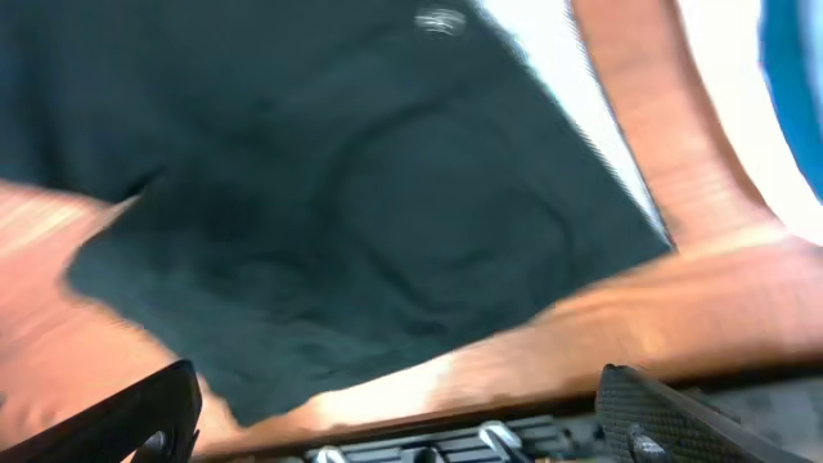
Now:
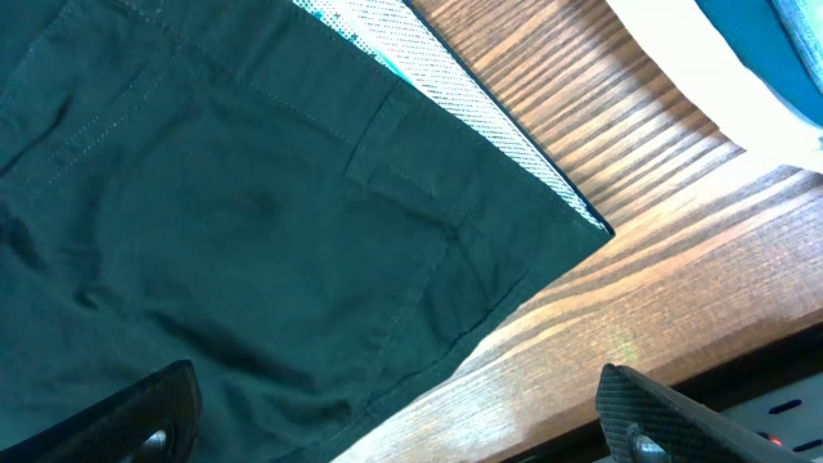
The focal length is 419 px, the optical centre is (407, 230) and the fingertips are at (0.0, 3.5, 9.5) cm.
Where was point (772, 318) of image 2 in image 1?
[772, 340]
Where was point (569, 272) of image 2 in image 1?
[633, 269]
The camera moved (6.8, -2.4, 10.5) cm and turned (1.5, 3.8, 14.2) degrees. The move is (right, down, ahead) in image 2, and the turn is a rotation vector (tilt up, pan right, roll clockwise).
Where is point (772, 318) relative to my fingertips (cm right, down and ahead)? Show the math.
In image 1: (772, 340)
Lens distortion: small
With the camera's turn undone = (772, 340) rotated by (-1.5, -3.8, -14.2) degrees = (743, 260)
Disparity in y = 260 - 318 = -58 px
Pixels from centre = 260 - 230 = 30 px
Depth = (focal length · move down - pixels from centre · move ahead) / disparity = (419 · (-2.4) - 30 · 10.5) / (-58) = (-1005.6 - 315) / (-58) = -1320.6 / (-58) = 22.8 cm
Right of the camera ≈ 20.1 cm
Down from the camera ≈ 4.9 cm
From the fingertips = (right, down, depth) - fingertips = (20.1, 4.9, 22.8) - (0.0, 3.5, 9.5) = (20.1, 1.4, 13.3) cm
Is that point where the fingertips would close? no
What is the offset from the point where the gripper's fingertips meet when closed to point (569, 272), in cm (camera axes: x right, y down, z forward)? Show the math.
In image 1: (633, 269)
Lens distortion: small
With the camera's turn undone = (633, 269) rotated by (-1.5, -3.8, -14.2) degrees = (603, 227)
Disparity in y = 227 - 272 = -45 px
Pixels from centre = 227 - 230 = -3 px
Depth = (focal length · move down - pixels from centre · move ahead) / disparity = (419 · (-2.4) - (-3) · 10.5) / (-45) = (-1005.6 - (-31.5)) / (-45) = -974.1 / (-45) = 21.6 cm
Right of the camera = (x - centre x) · depth / focal length = (569 - 407) · 21.6 / 419 = 8.4 cm
Down from the camera = (y - centre y) · depth / focal length = (272 - 230) · 21.6 / 419 = 2.2 cm
From the fingertips = (right, down, depth) - fingertips = (8.4, 2.2, 21.6) - (0.0, 3.5, 9.5) = (8.4, -1.3, 12.1) cm
Is that point where the fingertips would close? no
